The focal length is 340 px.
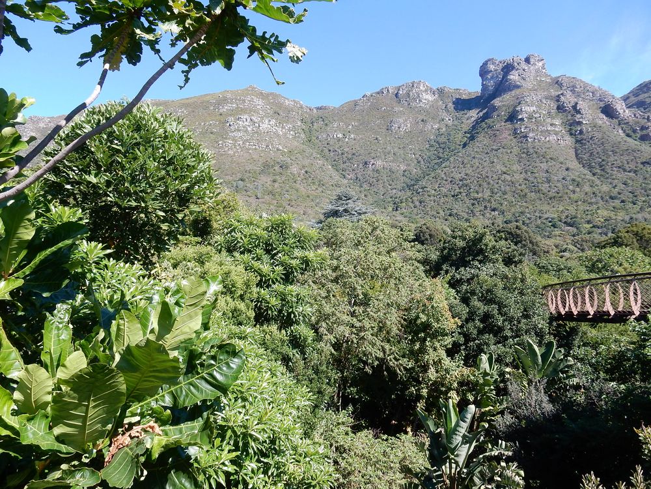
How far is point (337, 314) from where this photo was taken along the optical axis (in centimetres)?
1100

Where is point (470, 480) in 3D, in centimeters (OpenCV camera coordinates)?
(331, 537, 771)

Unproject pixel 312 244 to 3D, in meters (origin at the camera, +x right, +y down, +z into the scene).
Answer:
(-0.31, -0.01, 8.16)

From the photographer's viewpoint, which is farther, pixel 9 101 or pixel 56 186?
pixel 56 186

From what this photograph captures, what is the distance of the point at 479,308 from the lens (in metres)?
14.4

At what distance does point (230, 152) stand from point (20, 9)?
61504mm

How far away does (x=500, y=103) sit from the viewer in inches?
2840

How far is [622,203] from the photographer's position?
42812 mm

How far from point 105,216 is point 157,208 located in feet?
2.63

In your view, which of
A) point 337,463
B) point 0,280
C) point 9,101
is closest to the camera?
point 9,101

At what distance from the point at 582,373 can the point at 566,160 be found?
52705 millimetres

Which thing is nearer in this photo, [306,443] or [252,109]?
[306,443]

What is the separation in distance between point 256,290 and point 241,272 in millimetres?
449

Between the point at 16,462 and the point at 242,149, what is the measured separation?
64106mm

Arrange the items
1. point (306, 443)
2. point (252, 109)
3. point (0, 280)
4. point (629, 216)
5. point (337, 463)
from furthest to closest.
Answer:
point (252, 109) > point (629, 216) > point (337, 463) > point (306, 443) > point (0, 280)

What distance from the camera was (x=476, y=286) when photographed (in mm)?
15617

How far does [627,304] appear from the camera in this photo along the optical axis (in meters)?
9.22

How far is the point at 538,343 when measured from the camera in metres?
13.7

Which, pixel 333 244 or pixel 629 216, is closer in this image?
pixel 333 244

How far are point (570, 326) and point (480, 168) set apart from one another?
163ft

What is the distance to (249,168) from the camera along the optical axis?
185 feet

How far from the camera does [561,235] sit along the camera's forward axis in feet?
133

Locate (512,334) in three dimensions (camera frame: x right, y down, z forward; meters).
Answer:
(7.56, 3.64, 13.68)
